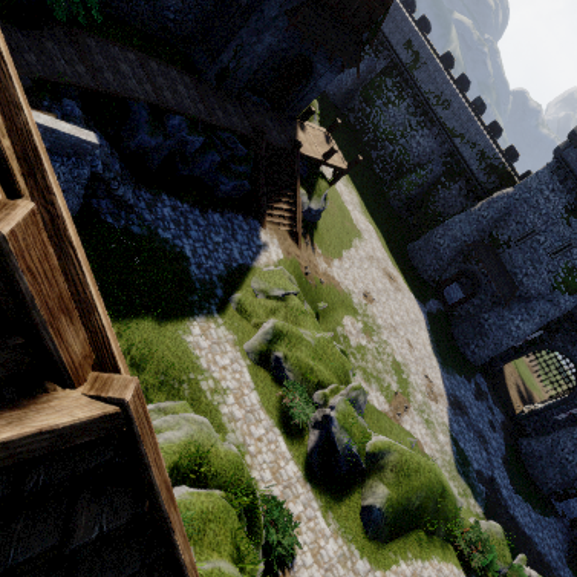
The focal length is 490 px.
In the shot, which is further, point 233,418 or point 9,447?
point 233,418

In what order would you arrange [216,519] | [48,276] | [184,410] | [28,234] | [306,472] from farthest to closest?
[306,472]
[184,410]
[216,519]
[48,276]
[28,234]

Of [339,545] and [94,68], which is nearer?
[339,545]

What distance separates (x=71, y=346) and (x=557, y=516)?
46176 millimetres

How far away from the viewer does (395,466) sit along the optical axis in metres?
18.8

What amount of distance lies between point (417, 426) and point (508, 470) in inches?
482

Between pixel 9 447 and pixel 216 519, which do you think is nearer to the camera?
pixel 9 447

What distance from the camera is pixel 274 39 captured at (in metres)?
23.0

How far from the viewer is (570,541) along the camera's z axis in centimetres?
3695

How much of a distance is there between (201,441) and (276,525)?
4428mm

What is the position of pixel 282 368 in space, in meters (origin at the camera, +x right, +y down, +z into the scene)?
(-0.22, 3.11, 18.88)

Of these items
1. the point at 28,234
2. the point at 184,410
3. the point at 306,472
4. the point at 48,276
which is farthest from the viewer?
the point at 306,472

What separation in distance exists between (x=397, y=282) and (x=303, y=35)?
818 inches

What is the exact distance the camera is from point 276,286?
21.8 metres

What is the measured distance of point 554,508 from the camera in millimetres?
38136

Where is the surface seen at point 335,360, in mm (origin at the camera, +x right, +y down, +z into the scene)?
(2157, 3286, 21971)

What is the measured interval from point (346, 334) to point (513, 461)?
1962cm

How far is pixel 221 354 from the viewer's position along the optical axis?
696 inches

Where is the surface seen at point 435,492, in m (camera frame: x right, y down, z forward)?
(6.14, 8.52, 19.99)

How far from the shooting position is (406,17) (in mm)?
47908

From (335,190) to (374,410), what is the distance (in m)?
19.4

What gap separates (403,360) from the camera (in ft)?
106

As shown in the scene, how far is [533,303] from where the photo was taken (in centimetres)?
3889
